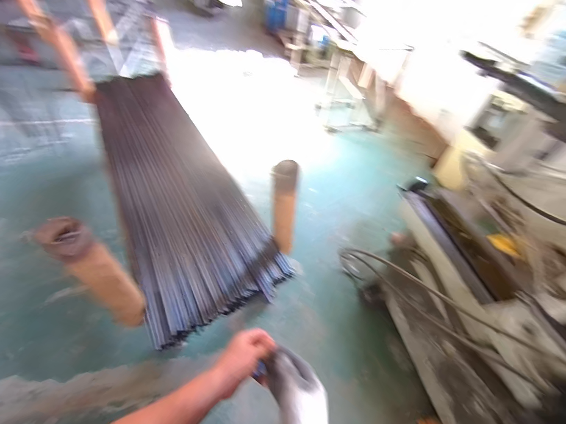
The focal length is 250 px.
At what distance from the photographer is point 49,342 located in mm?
1345

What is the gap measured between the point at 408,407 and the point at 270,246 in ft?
3.437

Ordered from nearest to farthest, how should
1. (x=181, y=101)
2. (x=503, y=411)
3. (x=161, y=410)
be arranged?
(x=161, y=410) → (x=503, y=411) → (x=181, y=101)

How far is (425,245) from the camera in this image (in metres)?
1.328

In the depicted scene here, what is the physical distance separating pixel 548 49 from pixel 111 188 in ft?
9.346

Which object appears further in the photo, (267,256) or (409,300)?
(409,300)

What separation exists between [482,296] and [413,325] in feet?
1.409

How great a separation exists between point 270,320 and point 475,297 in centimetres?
101.1

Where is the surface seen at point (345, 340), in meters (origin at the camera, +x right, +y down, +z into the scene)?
(0.374, 0.779, 1.545)

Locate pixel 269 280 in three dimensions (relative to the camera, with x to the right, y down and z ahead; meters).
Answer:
(-0.053, 0.258, 0.951)

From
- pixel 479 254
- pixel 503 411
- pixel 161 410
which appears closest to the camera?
pixel 161 410

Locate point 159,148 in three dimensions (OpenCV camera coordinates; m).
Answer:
(-0.725, -0.373, 1.447)

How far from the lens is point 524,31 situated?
188.1cm

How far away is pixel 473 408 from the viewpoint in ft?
3.450

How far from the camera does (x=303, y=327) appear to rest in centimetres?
149.1

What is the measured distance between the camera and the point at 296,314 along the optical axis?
59.75 inches

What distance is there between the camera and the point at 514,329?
90.5cm

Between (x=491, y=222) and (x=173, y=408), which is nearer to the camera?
(x=173, y=408)

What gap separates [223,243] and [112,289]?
0.433 metres

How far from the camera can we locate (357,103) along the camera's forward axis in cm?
262.6

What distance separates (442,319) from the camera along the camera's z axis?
1.224m

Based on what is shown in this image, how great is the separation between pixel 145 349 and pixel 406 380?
4.647 feet

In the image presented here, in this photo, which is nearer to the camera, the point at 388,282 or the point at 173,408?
the point at 173,408
